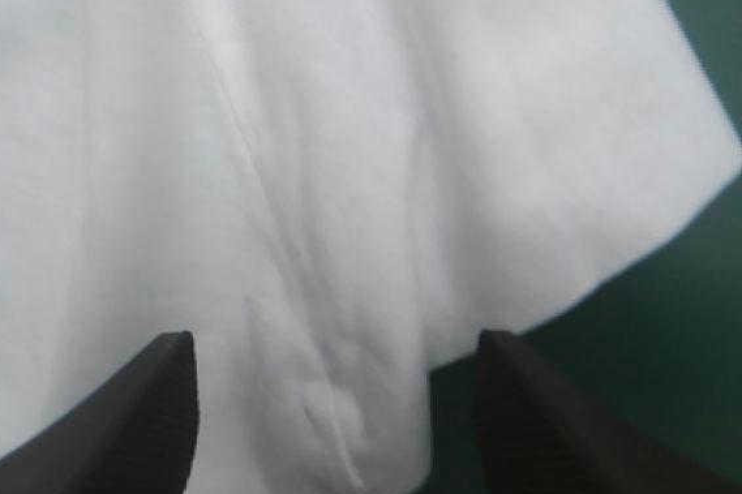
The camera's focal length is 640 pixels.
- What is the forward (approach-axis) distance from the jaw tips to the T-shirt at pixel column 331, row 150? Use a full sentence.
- The T-shirt at pixel column 331, row 150 lies ahead of the gripper tips, along the gripper axis, by 2.4 cm.
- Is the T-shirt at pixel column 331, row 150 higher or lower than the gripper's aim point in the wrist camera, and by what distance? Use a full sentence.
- On the wrist cam picture, the T-shirt at pixel column 331, row 150 is away from where the fingers aim, vertically, by 3.8 cm up.
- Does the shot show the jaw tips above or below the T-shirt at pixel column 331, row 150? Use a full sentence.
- The jaw tips appear below the T-shirt at pixel column 331, row 150 in the shot.
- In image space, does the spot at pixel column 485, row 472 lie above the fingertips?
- No.
